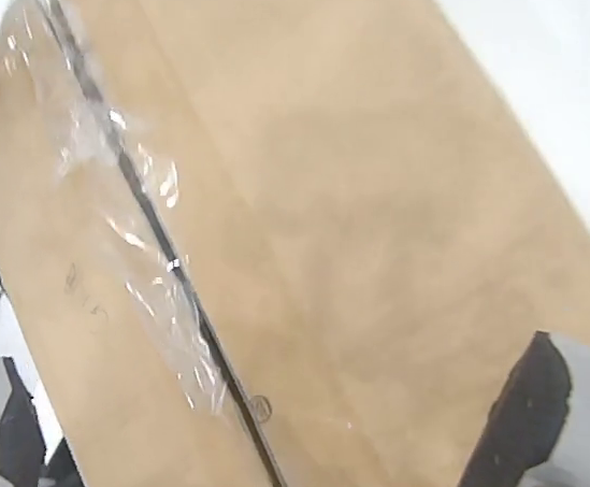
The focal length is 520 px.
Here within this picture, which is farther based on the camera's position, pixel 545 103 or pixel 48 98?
pixel 545 103

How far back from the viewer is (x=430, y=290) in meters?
0.155

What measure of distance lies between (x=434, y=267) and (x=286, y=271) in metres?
0.049

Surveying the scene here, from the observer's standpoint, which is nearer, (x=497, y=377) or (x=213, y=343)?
(x=497, y=377)

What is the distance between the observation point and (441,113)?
6.28 inches

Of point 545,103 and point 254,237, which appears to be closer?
point 254,237

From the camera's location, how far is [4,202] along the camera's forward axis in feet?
0.893

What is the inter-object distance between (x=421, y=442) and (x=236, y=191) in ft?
0.351

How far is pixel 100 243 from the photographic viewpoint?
0.229 m

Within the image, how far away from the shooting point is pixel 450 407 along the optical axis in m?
0.151

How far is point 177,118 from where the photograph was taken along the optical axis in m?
0.209

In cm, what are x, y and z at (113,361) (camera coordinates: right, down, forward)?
(-8.3, 5.2, 22.0)

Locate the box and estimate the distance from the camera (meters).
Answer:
(287,149), 0.184 meters

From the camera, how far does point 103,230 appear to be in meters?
0.227

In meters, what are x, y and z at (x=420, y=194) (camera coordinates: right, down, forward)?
(0.035, -0.014, 0.157)

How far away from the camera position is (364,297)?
0.531 ft

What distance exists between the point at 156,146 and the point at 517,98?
21.0 cm

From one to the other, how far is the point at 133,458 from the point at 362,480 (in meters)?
0.106
